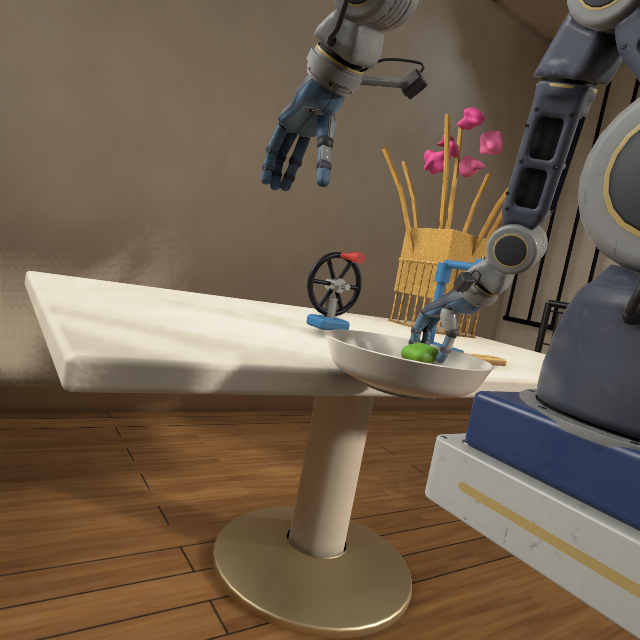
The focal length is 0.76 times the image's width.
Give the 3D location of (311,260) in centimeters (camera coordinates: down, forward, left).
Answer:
(-37.7, 314.1, 5.4)

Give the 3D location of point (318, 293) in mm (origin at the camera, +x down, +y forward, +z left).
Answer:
(-172, 3215, 10)

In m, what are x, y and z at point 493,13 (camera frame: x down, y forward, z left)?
(-2.217, 3.584, -1.255)

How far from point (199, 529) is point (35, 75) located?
80.82 inches

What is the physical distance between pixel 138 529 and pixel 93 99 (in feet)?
6.32

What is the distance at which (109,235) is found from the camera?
248.0cm

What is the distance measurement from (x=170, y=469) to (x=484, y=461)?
6.465 feet

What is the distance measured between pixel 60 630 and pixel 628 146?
1.43 metres

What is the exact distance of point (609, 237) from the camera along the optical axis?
0.30m

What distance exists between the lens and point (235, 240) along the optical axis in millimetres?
2843

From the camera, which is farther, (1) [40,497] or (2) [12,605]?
(1) [40,497]

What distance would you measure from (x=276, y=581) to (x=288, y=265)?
1.98m

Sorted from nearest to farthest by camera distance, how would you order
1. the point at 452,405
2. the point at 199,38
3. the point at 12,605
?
the point at 12,605
the point at 199,38
the point at 452,405

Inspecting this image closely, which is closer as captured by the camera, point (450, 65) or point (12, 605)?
point (12, 605)

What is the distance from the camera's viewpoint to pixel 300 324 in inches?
54.67

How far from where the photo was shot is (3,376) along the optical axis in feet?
7.69

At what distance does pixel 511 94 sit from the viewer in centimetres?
383.7

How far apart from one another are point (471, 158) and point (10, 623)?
7.063 feet

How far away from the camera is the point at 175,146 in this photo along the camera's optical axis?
8.435 feet

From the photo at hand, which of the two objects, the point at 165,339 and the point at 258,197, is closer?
the point at 165,339

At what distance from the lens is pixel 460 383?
0.67 meters

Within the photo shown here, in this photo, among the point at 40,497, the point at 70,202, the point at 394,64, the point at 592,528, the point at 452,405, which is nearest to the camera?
the point at 592,528

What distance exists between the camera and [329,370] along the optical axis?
836mm
